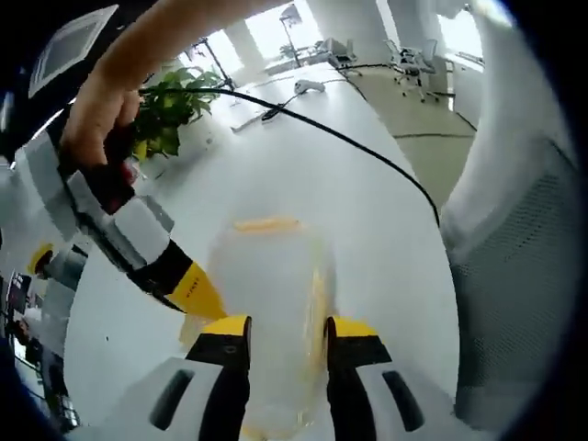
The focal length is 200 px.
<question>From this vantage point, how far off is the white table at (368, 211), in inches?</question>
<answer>9.3 in</answer>
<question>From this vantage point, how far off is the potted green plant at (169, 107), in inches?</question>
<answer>14.9 in</answer>
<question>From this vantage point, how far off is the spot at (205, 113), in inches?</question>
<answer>19.5 in</answer>
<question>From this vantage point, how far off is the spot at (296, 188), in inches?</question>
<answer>12.0 in</answer>
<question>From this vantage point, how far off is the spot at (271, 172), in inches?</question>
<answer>13.9 in</answer>
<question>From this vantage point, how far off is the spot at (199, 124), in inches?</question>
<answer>18.7 in</answer>
